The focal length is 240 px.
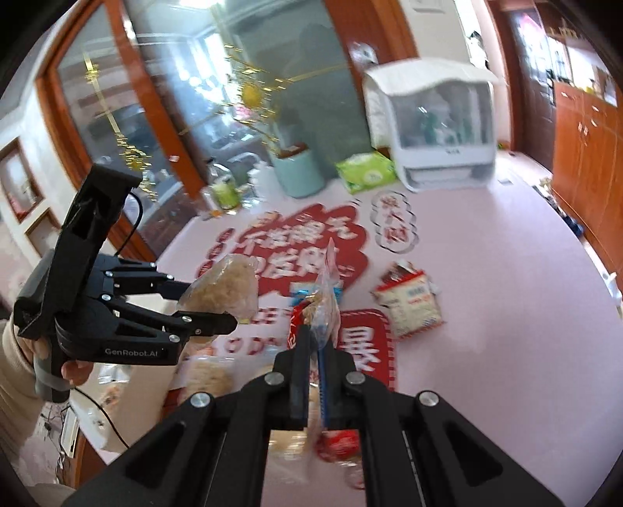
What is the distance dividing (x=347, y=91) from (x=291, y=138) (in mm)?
220

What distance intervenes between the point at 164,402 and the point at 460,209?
659mm

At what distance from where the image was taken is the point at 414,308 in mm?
273

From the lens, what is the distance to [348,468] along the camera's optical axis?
0.183m

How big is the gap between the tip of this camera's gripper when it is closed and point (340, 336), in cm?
19.2

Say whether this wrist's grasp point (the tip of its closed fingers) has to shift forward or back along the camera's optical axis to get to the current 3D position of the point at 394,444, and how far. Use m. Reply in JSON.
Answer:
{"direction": "back", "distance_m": 0.081}

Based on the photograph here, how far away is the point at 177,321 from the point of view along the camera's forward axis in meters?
0.148

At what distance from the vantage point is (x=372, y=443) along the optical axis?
4.9 cm

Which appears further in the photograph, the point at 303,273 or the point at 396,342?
the point at 303,273

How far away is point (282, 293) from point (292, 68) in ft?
1.929

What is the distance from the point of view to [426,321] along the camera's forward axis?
0.857ft

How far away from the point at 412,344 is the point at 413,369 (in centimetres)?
3.4

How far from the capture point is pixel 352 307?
338mm

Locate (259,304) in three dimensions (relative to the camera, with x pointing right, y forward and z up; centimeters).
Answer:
(-9.0, 39.9, -6.2)

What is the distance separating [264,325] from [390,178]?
45.6cm

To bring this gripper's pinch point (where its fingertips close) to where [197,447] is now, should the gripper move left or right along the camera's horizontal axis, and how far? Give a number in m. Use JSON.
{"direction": "left", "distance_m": 0.033}

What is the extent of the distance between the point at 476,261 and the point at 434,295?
0.336 feet

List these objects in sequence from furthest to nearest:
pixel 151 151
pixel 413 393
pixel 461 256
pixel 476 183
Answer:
1. pixel 151 151
2. pixel 476 183
3. pixel 461 256
4. pixel 413 393

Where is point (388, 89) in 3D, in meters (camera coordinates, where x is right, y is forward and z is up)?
(0.137, 0.326, 0.323)

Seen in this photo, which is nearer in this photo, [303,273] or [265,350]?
[265,350]

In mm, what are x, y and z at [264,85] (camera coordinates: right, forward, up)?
(-136, 517, 512)

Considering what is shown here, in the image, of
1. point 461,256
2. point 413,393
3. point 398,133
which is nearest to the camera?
point 413,393

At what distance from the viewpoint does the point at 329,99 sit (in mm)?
536

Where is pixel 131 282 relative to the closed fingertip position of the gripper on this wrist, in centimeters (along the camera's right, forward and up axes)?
(-16.1, 3.6, 2.4)

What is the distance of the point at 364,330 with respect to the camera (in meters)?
0.304

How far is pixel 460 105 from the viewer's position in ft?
1.076

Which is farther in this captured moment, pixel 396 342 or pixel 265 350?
pixel 265 350
